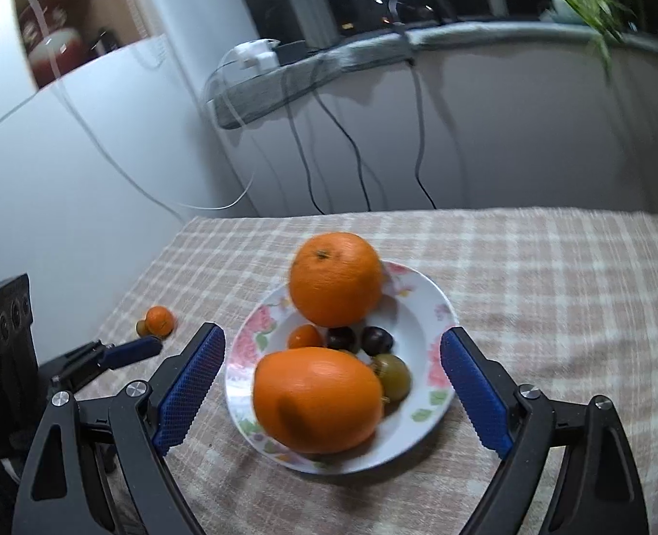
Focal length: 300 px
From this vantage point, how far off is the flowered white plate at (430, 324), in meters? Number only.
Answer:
0.203
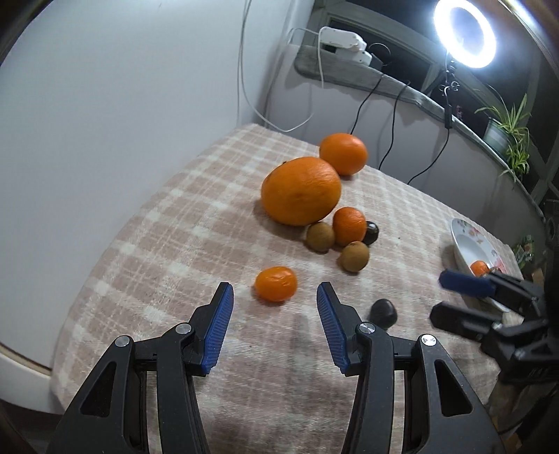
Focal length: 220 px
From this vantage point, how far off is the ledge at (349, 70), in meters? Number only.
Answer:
0.376
